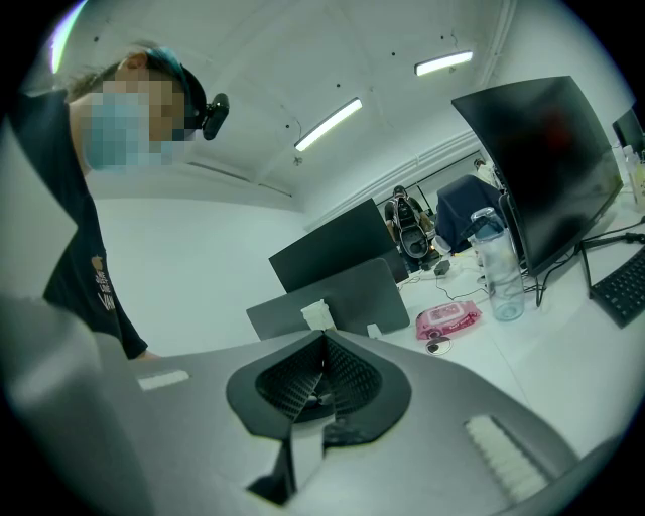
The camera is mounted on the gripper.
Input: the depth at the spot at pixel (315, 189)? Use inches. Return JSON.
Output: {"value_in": 138}
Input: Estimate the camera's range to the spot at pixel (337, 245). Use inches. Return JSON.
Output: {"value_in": 26}
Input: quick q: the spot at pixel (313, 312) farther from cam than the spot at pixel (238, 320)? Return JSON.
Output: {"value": false}
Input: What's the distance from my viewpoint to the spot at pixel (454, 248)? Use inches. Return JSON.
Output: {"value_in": 32}
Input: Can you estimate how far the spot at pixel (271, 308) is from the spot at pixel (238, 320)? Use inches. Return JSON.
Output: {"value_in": 47}
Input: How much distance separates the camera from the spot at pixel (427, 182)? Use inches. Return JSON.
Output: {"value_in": 101}
